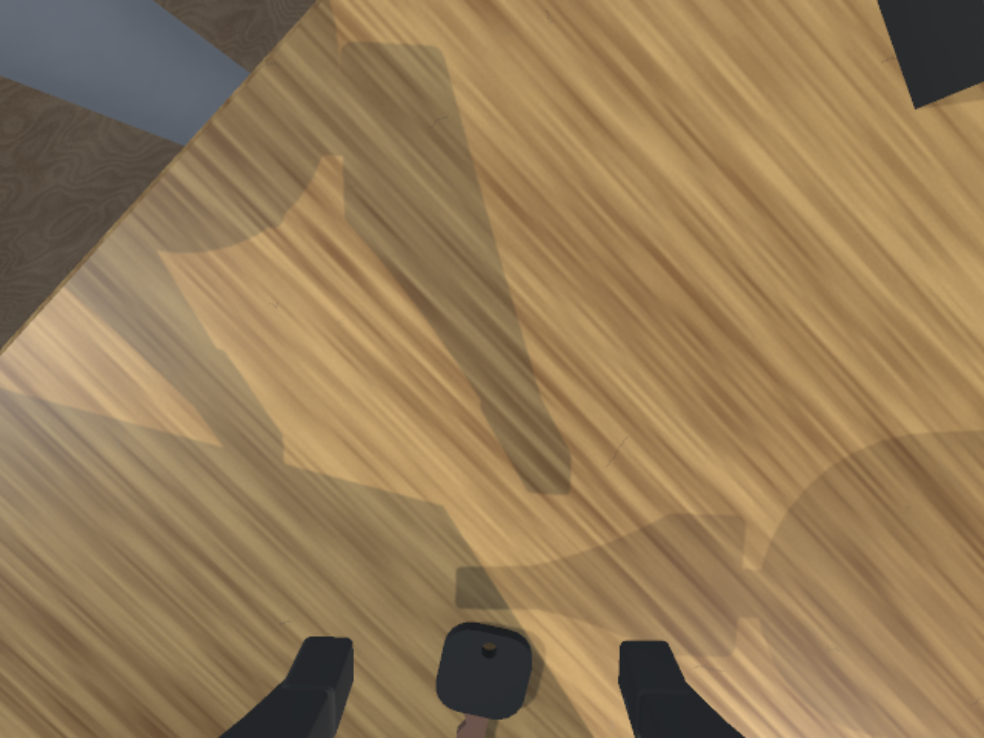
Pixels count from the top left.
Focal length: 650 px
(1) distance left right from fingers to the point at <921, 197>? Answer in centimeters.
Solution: Looks like 9 centimeters right.
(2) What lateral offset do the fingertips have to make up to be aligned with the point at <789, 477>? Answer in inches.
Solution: It comes to 3 inches right.
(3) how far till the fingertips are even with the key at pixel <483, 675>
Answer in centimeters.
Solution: 2 centimeters along the approach axis.
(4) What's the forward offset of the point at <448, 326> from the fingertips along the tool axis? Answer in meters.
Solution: Still 0.03 meters.
